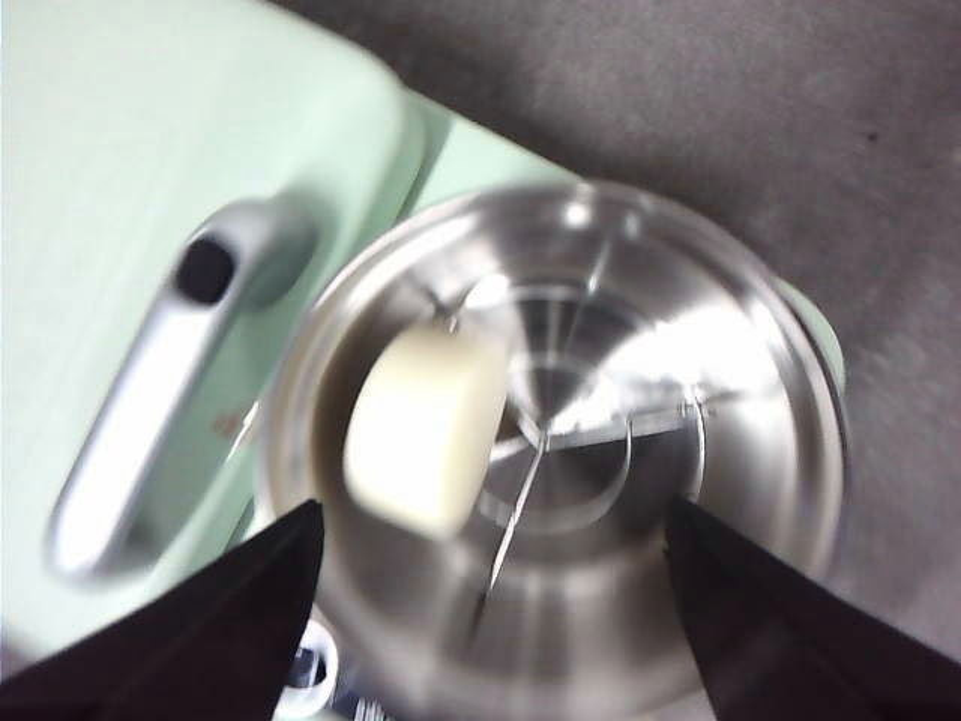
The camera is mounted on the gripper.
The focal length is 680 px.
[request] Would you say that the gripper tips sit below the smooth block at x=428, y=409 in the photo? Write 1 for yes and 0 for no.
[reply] 1.
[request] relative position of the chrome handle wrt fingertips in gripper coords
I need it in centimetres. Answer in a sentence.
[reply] Shift 6.8 cm to the left, 3.3 cm up and 8.3 cm forward.
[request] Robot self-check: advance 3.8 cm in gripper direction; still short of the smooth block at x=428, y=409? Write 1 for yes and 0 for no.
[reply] 1
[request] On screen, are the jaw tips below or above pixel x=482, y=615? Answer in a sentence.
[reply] The jaw tips appear above pixel x=482, y=615 in the picture.
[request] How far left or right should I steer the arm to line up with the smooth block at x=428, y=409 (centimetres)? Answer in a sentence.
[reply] It comes to 1.8 cm to the left.
